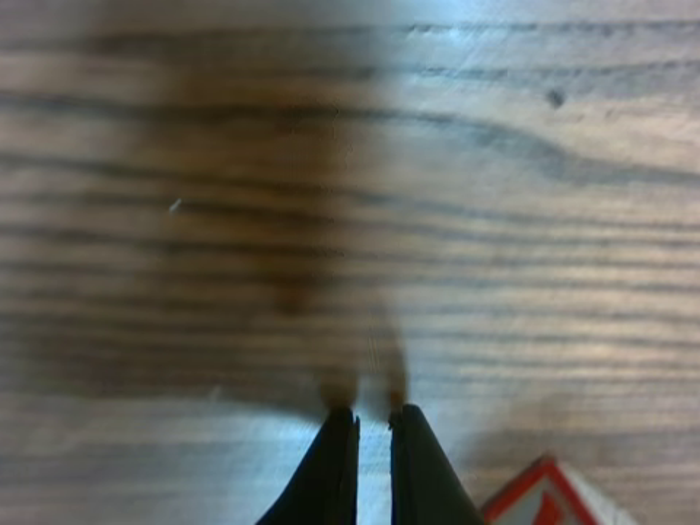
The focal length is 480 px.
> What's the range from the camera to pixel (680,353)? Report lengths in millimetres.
101
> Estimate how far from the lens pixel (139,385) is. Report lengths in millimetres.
94
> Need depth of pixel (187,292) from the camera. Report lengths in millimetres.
88
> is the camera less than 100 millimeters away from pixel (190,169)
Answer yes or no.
yes
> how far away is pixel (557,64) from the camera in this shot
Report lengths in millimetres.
80
